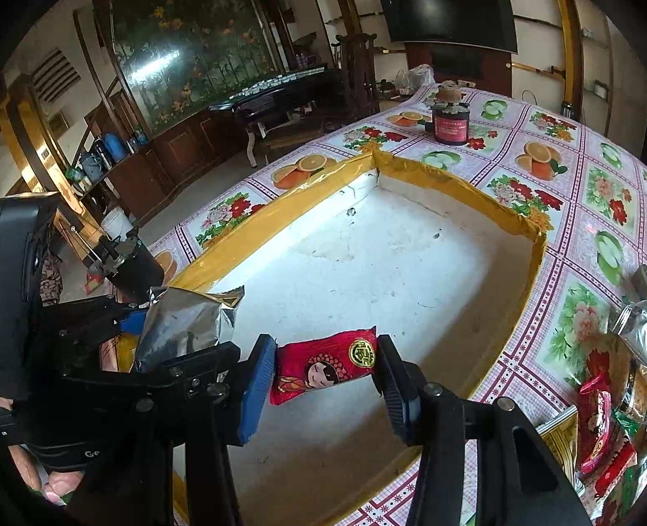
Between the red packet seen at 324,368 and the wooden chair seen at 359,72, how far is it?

164.1 cm

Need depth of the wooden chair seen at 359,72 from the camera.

121.3 cm

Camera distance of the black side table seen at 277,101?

137.1 cm

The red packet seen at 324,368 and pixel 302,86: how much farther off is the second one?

129.7 cm

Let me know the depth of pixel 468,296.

15.9 cm

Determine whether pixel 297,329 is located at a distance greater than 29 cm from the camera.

no

